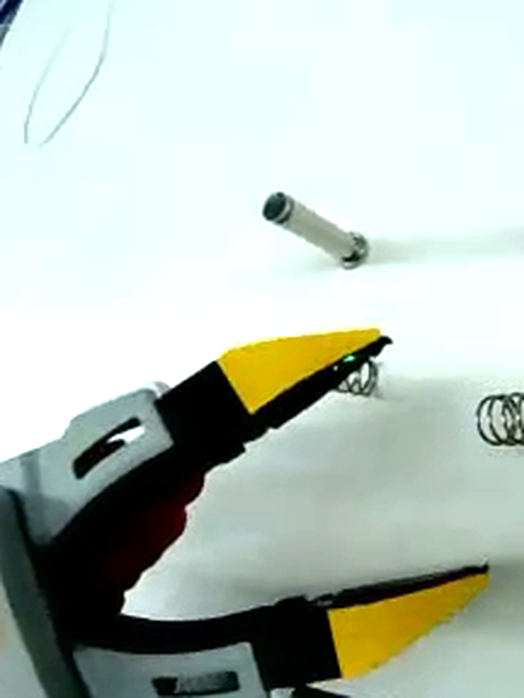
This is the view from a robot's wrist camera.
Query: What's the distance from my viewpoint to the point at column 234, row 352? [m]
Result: Approx. 0.150 m.
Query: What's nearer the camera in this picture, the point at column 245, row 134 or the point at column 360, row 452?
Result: The point at column 360, row 452.
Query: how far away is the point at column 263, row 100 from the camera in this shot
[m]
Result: Approx. 0.275 m.
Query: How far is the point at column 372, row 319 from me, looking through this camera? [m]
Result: Approx. 0.215 m.
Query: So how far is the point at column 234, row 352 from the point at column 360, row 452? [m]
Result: Approx. 0.089 m.
